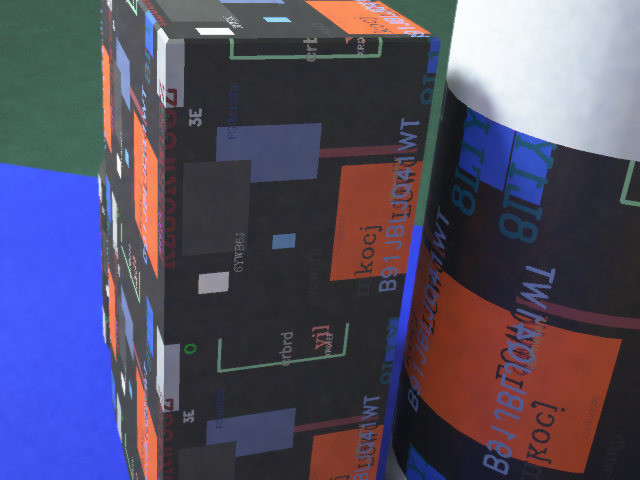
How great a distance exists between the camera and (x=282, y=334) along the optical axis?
22.4cm

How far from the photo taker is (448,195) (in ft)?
0.73

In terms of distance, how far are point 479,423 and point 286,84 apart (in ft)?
0.34

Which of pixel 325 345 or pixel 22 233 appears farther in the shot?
pixel 22 233

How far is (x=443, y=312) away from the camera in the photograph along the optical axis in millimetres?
233

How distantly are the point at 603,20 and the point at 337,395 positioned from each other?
0.12m

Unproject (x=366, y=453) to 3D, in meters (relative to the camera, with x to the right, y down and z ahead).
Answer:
(0.013, 0.061, 0.253)

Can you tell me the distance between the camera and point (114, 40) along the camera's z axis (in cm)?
25.2

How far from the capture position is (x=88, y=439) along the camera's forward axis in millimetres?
326

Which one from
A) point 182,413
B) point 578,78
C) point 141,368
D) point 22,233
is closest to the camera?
point 578,78

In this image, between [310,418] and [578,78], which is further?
[310,418]

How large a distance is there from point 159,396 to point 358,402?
0.05 m

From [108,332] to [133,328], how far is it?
0.338ft

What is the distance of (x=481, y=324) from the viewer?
222mm

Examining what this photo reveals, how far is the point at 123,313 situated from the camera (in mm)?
285

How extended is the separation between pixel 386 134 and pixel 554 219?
0.04 metres

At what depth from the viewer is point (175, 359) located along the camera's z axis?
21.6 cm

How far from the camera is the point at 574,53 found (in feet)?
0.61

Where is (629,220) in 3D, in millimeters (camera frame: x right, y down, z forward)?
(67, -4, 194)

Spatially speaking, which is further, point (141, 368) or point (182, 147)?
point (141, 368)

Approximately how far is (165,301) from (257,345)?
28 mm

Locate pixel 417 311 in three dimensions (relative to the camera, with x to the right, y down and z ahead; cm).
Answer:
(2.7, 2.0, 24.9)

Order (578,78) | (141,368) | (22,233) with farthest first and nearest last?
1. (22,233)
2. (141,368)
3. (578,78)
